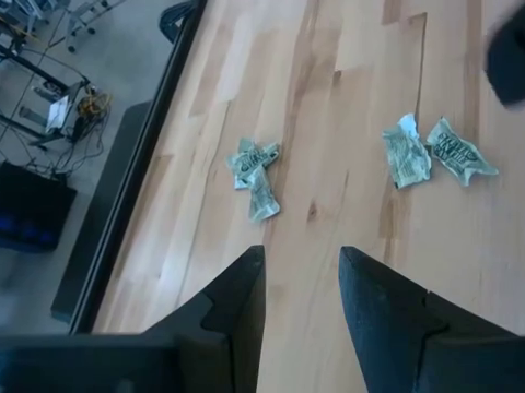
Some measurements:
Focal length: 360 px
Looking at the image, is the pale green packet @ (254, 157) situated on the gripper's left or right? left
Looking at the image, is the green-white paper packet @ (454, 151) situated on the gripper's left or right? right
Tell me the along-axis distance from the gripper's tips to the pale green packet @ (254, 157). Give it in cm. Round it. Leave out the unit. 26
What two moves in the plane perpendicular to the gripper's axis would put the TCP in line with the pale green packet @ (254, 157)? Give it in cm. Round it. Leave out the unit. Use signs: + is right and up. [-3, -3]
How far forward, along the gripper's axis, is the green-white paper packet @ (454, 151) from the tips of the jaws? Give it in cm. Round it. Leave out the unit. 15
